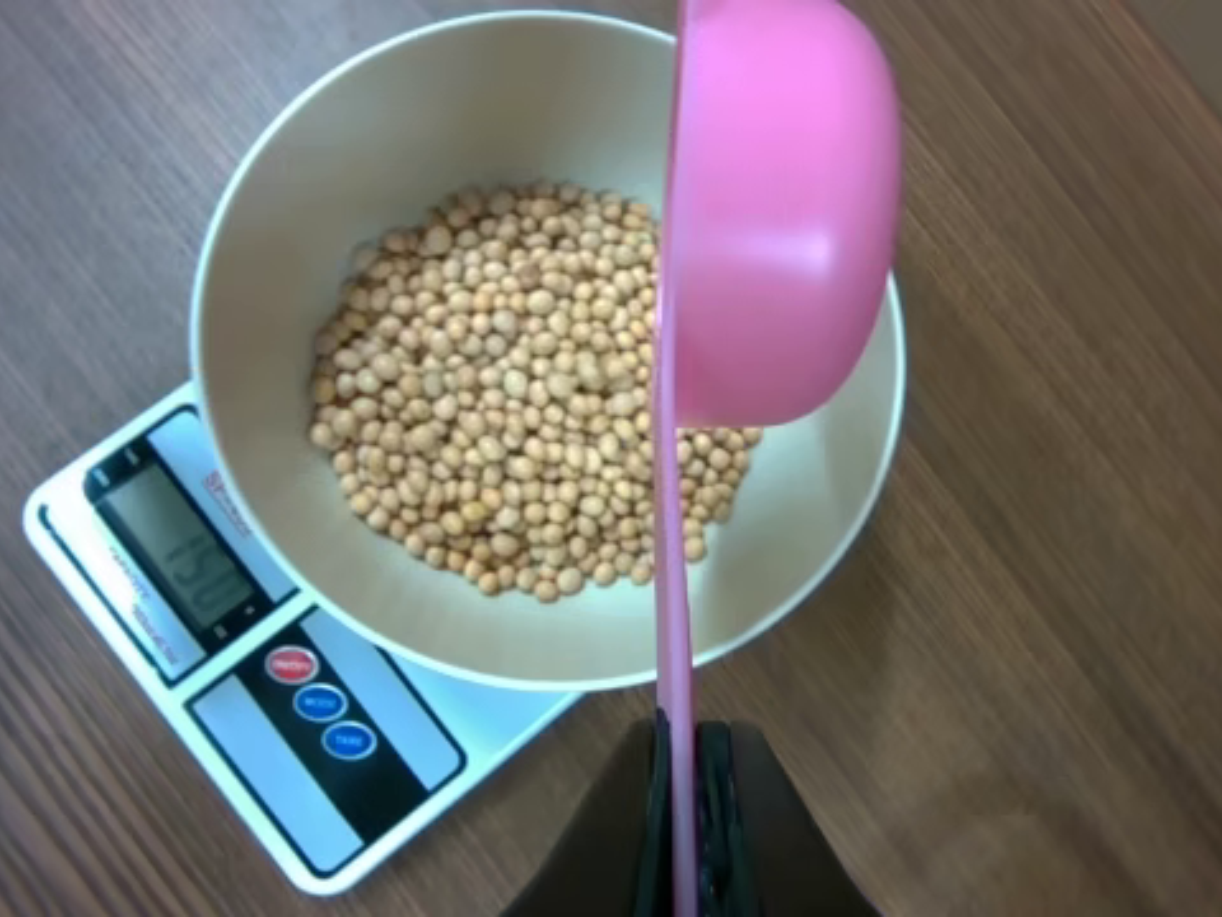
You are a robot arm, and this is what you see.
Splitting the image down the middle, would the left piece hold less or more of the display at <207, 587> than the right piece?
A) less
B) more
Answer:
B
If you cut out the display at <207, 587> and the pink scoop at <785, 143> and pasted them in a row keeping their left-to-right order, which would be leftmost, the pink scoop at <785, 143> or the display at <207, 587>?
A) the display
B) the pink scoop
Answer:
A
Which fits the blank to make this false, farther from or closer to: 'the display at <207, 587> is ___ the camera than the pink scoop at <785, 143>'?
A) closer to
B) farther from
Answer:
A
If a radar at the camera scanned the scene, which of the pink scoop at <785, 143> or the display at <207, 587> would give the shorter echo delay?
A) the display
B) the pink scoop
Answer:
B
